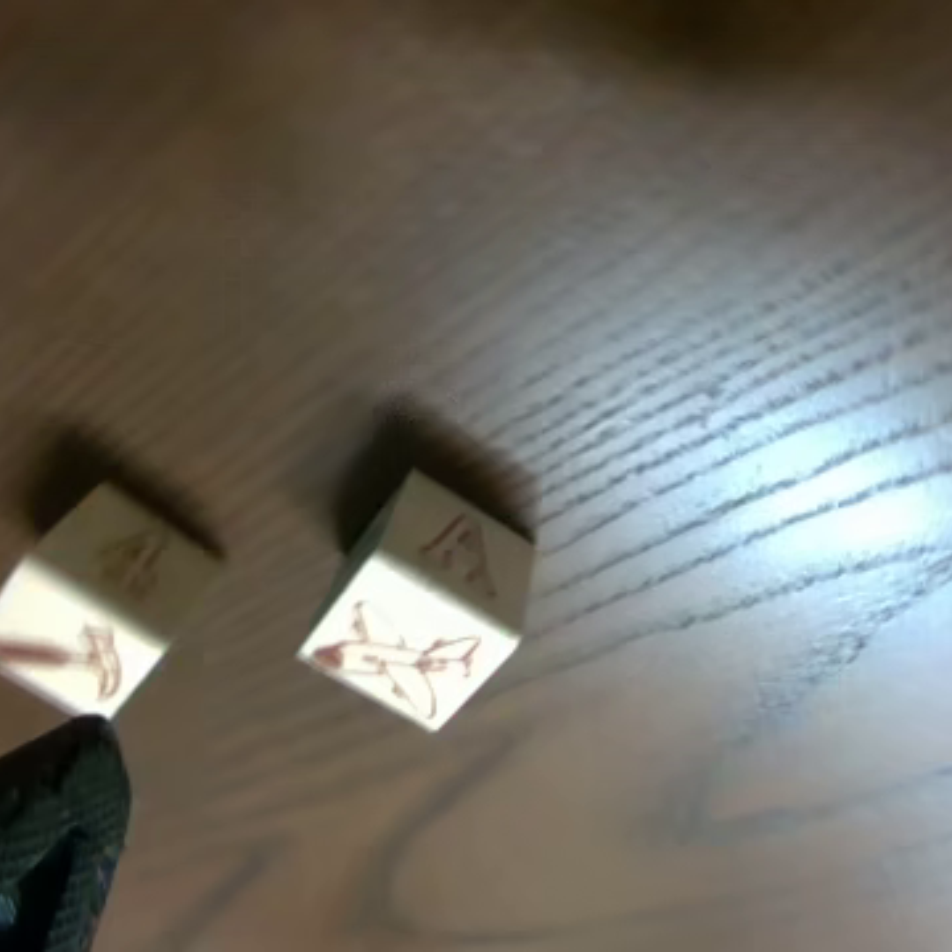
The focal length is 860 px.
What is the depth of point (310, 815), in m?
0.222
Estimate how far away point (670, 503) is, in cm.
16.3
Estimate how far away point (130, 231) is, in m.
0.149
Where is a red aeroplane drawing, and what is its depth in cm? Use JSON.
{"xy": [374, 657], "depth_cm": 15.2}
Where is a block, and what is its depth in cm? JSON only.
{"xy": [421, 617], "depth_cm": 14.6}
